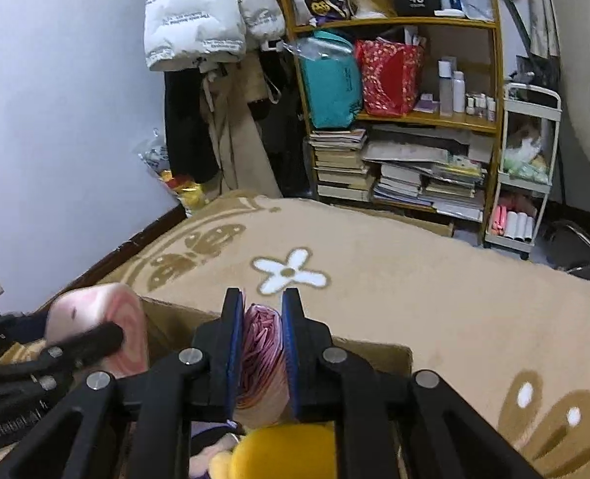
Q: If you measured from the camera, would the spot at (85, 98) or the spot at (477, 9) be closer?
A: the spot at (477, 9)
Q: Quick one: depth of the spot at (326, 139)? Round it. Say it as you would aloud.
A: forty inches
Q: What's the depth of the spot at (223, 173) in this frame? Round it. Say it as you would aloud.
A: forty-five inches
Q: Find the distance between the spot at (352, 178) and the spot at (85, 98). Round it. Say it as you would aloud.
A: forty-two inches
